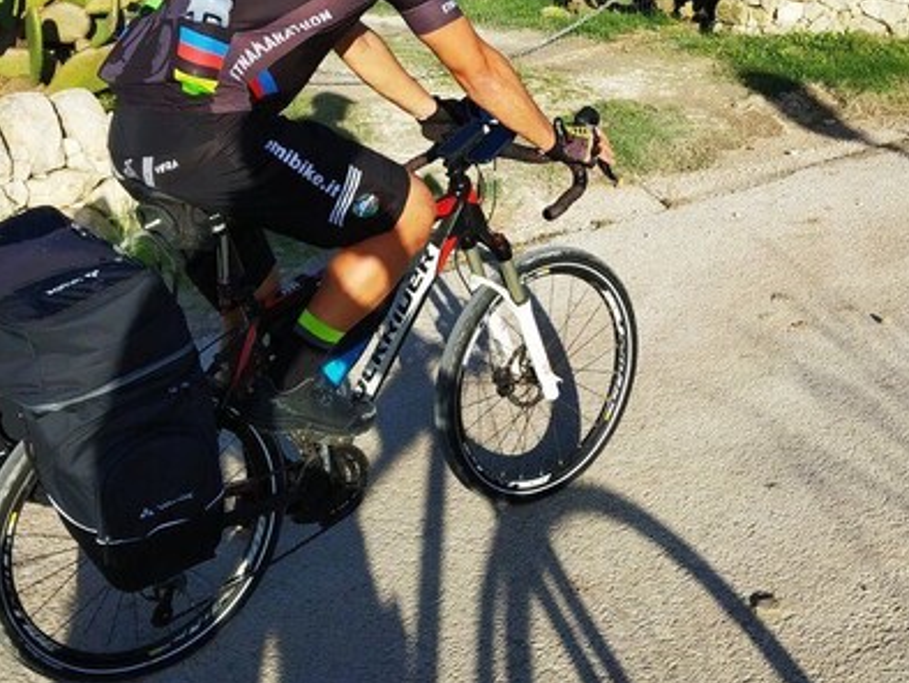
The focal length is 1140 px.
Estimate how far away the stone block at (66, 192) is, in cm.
577.3
